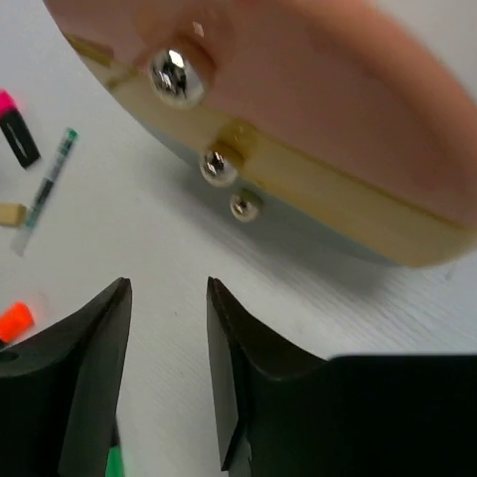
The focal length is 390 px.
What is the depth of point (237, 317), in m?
0.10
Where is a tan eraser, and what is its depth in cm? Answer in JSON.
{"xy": [9, 214], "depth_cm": 40.6}
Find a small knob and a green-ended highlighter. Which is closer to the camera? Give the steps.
Small knob: pixel (181, 69), depth ≈ 12.7 cm
Green-ended highlighter: pixel (20, 242), depth ≈ 40.9 cm
Compare the depths: 12.7 < 40.9
Closer to the camera: small knob
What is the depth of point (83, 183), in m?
0.40
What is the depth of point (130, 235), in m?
0.37
